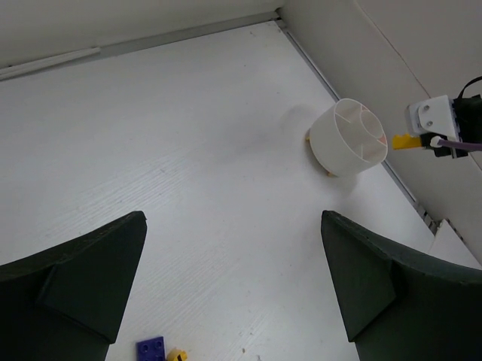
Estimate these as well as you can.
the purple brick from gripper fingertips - 28.8 cm
